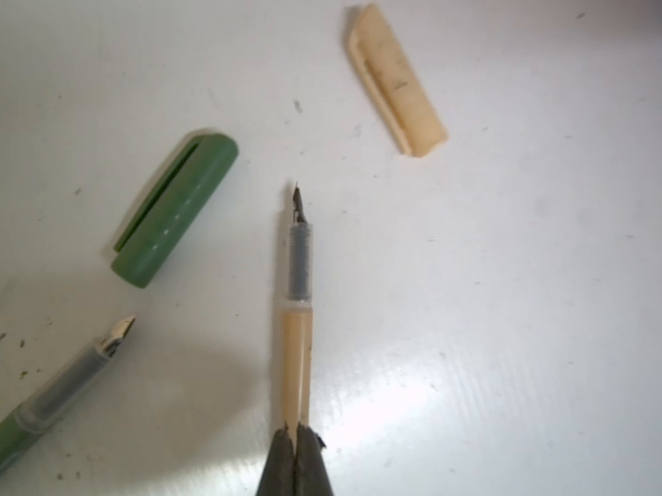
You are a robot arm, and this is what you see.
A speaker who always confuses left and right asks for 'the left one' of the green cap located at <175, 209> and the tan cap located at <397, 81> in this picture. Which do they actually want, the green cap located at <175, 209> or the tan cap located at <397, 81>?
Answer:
the tan cap
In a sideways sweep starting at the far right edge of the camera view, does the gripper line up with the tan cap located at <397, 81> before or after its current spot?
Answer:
before
